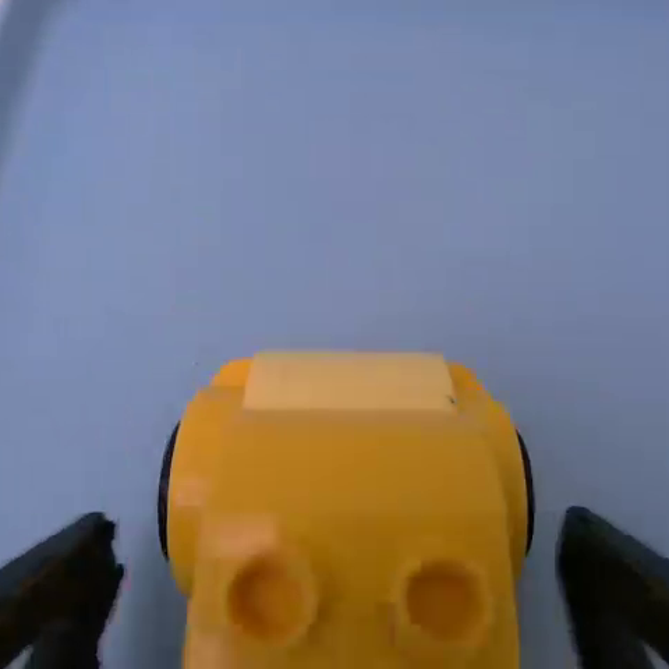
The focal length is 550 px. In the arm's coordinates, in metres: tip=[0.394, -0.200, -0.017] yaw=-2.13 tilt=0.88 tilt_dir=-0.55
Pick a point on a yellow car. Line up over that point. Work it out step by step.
Yellow car: pixel (354, 473)
Where the gripper would land: (337, 541)
Offset right in the image ≈ 0.003 m
Offset up in the image ≈ 0.008 m
Image right, in the arm's axes = (cos(yaw), sin(yaw)) = (cos(-2.13), sin(-2.13)) = (-0.531, -0.848)
Image up, in the arm's axes = (-sin(yaw), cos(yaw)) = (0.848, -0.531)
Move = offset right * image right + offset up * image up = 0.003 * (-0.531, -0.848) + 0.008 * (0.848, -0.531) = (0.005, -0.007) m
Target = tip + move = (0.394, -0.200) + (0.005, -0.007) = (0.399, -0.207) m
Length of the move = sqrt(0.005^2 + (-0.007)^2) = 0.009 m
Already lined up (within 0.02 m)? 0.009 < 0.02, so yes
